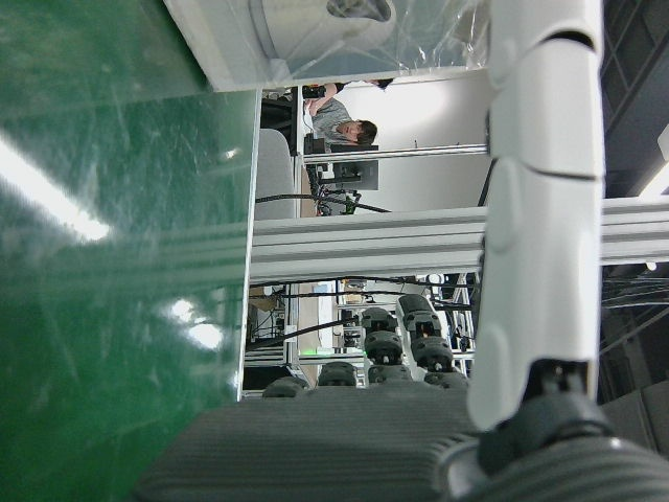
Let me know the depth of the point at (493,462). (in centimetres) 6.8 cm
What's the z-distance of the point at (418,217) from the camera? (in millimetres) 488 mm
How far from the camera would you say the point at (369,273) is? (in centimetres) 48.1 cm
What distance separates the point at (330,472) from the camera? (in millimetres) 72 mm
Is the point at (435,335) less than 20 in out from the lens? yep
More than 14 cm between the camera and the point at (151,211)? yep
